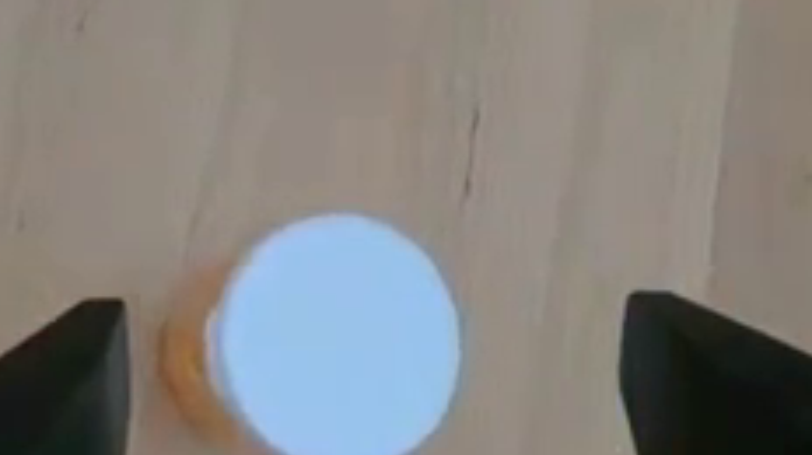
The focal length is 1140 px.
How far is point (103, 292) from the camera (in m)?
0.255
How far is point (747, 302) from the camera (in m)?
0.308
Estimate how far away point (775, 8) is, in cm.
33.1
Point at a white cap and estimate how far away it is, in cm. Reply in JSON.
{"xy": [334, 344], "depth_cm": 20.0}
